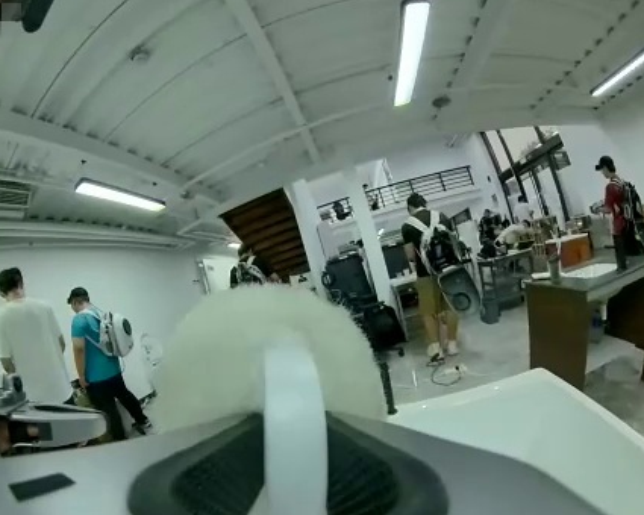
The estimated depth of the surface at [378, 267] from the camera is 314 cm.
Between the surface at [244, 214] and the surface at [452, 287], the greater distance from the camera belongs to the surface at [244, 214].
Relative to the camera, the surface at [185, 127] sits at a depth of 199 cm.
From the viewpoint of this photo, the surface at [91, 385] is 127 cm away.
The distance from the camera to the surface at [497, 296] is 278 cm.
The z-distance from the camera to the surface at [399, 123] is 314 cm.
